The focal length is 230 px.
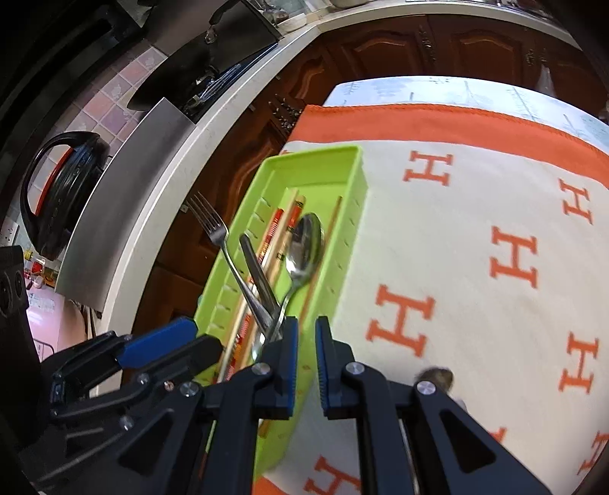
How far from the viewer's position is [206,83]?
47.2 cm

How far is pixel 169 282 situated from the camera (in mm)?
315

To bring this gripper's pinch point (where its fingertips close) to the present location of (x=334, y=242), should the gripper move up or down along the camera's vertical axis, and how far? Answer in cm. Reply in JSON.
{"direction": "up", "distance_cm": 5.0}

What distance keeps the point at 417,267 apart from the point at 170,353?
0.583ft

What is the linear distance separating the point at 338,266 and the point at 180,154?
0.302m

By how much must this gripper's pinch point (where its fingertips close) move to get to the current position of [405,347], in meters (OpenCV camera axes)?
(0.072, 0.025, 0.021)

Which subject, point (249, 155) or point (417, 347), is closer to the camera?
point (417, 347)

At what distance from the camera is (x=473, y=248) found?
150 mm

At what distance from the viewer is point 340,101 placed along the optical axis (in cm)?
32.5

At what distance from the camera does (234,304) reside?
23.2 centimetres

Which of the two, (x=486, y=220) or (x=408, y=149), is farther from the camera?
(x=408, y=149)

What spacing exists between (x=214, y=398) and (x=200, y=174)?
34.4 centimetres

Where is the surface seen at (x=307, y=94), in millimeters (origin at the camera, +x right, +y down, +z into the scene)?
(6, -451, 508)

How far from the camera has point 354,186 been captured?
0.597ft

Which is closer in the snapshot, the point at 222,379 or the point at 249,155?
the point at 222,379

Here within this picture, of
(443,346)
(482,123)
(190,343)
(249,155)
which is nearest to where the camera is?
(190,343)

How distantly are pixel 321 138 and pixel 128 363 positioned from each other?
1.049 feet

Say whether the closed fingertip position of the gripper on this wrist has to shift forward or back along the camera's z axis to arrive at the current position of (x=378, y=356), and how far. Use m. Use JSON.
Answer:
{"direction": "forward", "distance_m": 0.028}

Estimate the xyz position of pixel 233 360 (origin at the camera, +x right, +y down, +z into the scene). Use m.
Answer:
(-0.070, 0.096, 0.207)

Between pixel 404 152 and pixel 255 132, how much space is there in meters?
0.309

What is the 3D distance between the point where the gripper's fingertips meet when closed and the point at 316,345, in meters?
0.030

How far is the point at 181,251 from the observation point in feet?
1.071

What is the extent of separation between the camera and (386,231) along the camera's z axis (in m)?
0.194

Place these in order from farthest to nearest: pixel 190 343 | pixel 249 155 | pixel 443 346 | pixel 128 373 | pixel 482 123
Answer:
1. pixel 249 155
2. pixel 128 373
3. pixel 482 123
4. pixel 443 346
5. pixel 190 343

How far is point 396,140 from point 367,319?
20.0 cm

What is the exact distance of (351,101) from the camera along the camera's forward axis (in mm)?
311

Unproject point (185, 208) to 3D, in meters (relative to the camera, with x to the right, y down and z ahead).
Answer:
(-0.183, -0.082, 0.314)
